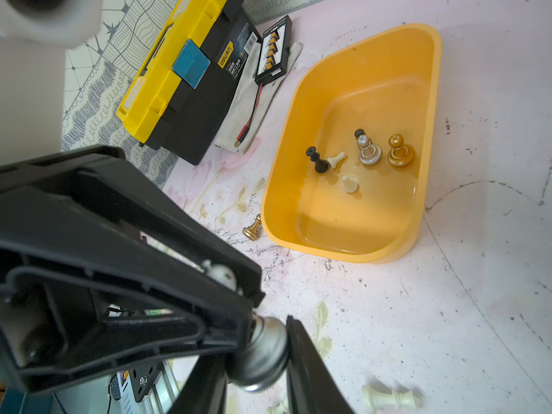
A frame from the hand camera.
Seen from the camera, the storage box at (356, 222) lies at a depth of 27.7 centimeters.
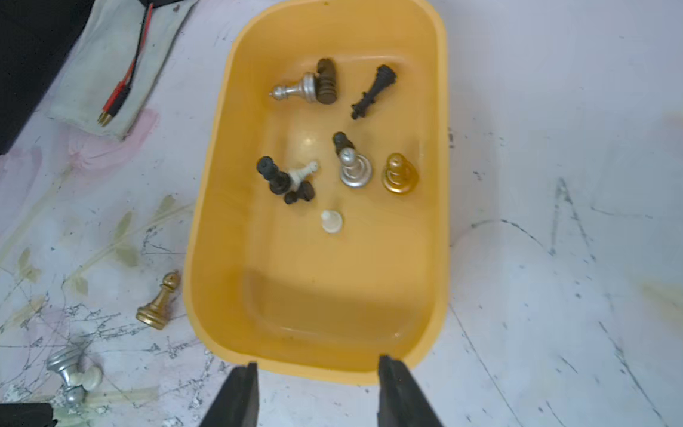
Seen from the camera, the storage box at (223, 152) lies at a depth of 28.8 centimeters.
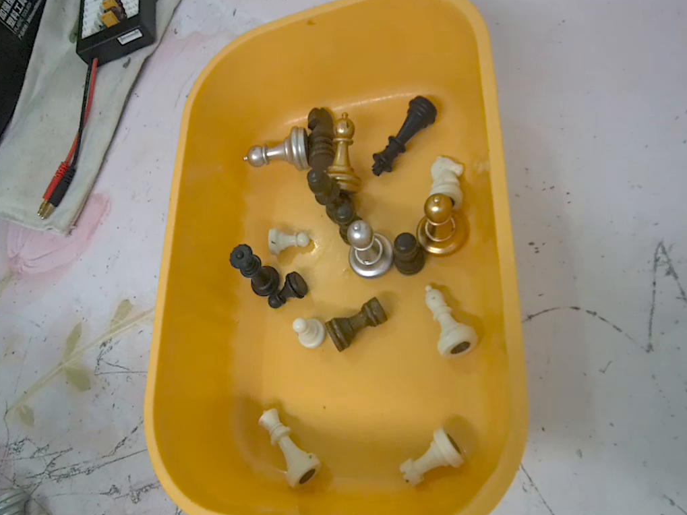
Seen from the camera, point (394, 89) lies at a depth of 29.4 centimeters.
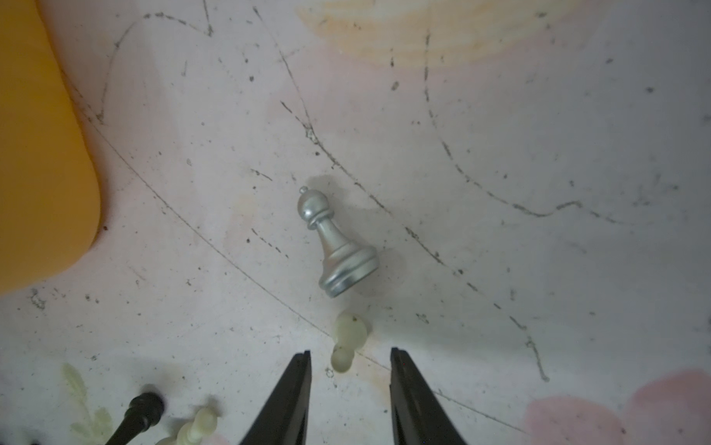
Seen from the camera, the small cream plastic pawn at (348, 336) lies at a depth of 11.7 centimeters.
